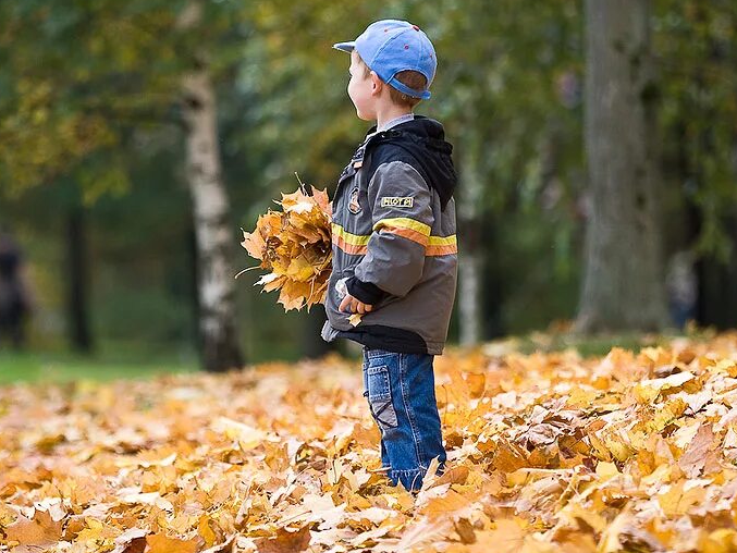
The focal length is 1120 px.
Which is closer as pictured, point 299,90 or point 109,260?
point 299,90

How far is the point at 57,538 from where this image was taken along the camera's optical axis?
4108 millimetres

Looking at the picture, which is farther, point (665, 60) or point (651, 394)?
point (665, 60)

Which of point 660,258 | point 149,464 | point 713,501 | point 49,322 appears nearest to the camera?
point 713,501

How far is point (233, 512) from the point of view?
3897mm

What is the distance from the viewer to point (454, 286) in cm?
386

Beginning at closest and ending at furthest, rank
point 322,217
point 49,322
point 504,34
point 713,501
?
point 713,501 < point 322,217 < point 504,34 < point 49,322

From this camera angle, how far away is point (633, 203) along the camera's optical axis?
29.0 feet

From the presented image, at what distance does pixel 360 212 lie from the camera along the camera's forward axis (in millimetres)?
3815

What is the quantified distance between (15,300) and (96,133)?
40.6ft

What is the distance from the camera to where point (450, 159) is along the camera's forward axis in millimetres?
3958

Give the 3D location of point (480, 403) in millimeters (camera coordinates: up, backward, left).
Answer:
(-549, -4874, -485)

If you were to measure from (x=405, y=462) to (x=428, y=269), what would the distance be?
69 cm

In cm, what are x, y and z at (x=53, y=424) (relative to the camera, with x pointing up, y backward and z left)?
(-106, -806, 227)

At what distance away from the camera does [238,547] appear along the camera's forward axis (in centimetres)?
352

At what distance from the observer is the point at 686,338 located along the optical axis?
8.25 m

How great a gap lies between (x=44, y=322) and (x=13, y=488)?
31.7 meters

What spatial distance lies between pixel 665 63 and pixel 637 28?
156 centimetres

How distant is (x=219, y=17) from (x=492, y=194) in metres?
4.11

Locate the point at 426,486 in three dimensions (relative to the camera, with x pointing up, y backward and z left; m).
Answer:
(-0.70, -3.74, -0.19)

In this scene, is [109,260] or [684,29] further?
[109,260]

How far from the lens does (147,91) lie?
11487 millimetres

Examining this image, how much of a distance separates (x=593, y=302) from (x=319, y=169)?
6899mm
